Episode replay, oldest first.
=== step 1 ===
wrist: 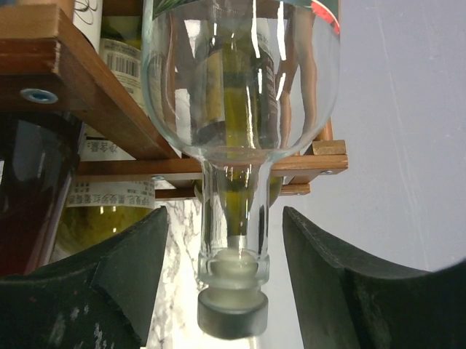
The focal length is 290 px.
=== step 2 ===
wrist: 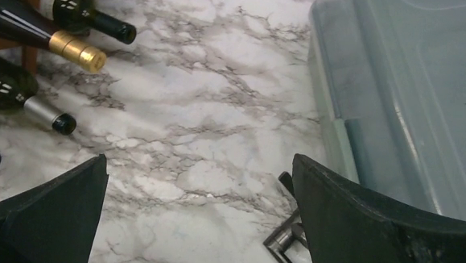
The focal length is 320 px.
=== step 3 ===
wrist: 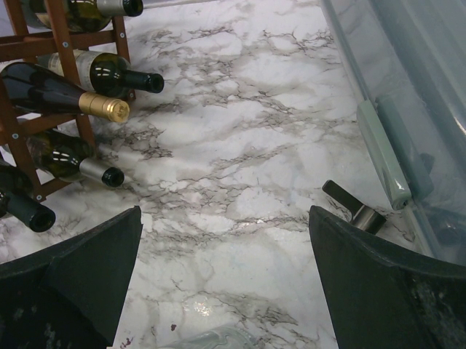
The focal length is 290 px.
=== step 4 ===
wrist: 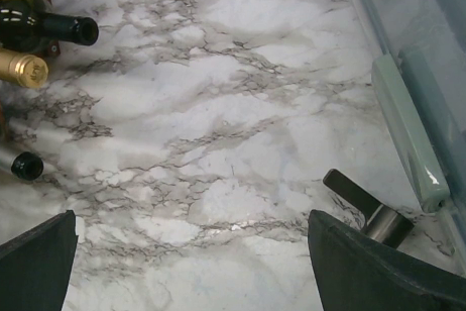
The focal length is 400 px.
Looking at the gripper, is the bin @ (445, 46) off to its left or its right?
Right.
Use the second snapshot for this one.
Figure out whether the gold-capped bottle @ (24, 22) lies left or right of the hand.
Left.
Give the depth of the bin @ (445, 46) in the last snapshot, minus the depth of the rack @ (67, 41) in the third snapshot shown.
-9.7 inches.
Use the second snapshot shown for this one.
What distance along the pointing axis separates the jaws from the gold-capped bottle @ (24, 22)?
10.2 inches.
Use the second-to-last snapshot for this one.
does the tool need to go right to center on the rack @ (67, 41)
No.
